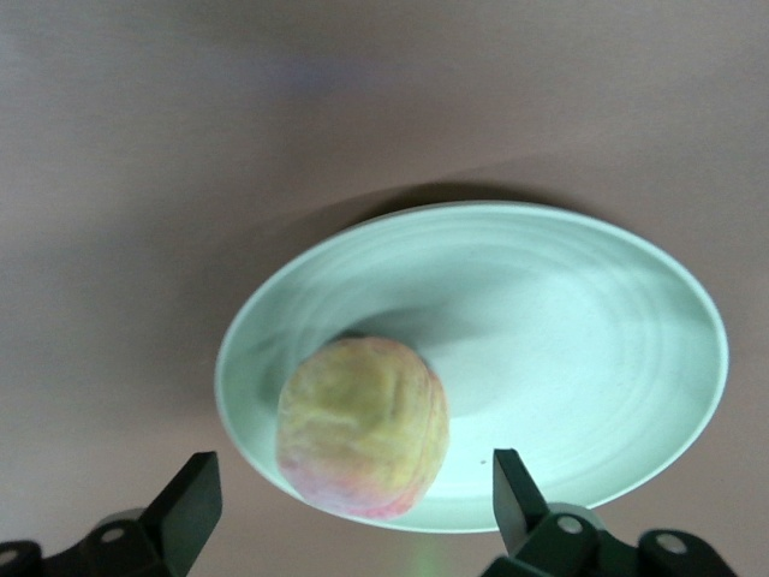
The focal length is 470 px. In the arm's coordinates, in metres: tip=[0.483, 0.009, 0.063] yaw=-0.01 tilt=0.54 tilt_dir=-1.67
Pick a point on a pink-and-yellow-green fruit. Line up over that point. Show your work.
Pink-and-yellow-green fruit: at (364, 427)
Where the gripper would land: (362, 401)
Offset right in the image ≈ 0.001 m
Offset up in the image ≈ -0.007 m
Image right, in the arm's axes = (cos(yaw), sin(yaw)) = (cos(-0.01), sin(-0.01)) = (1.000, -0.010)
Image up, in the arm's axes = (-sin(yaw), cos(yaw)) = (0.010, 1.000)
Move = offset right × image right + offset up × image up = 0.001 × (1.000, -0.010) + (-0.007) × (0.010, 1.000) = (0.001, -0.007) m
Target = tip + move = (0.483, 0.009) + (0.001, -0.007) = (0.484, 0.002) m
Distance to move = √(0.001² + (-0.007)²) = 0.007 m
Lined up to begin with (within 0.02 m)? 0.007 < 0.02, so yes
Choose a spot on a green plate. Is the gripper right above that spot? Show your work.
Green plate: at (577, 350)
Where the gripper would land: (362, 401)
Offset right in the image ≈ 0.097 m
Offset up in the image ≈ -0.008 m (as if seen from straight overhead; perspective puts the point's pixel above the landing spot)
Image right, in the arm's axes = (cos(yaw), sin(yaw)) = (cos(-0.01), sin(-0.01)) = (1.000, -0.010)
Image up, in the arm's axes = (-sin(yaw), cos(yaw)) = (0.010, 1.000)
Move = offset right × image right + offset up × image up = 0.097 × (1.000, -0.010) + (-0.008) × (0.010, 1.000) = (0.097, -0.009) m
Target = tip + move = (0.483, 0.009) + (0.097, -0.009) = (0.580, 0.000) m
Distance to move = √(0.097² + (-0.009)²) = 0.097 m
Lined up (within 0.02 m)? 0.097 ≥ 0.02, so no
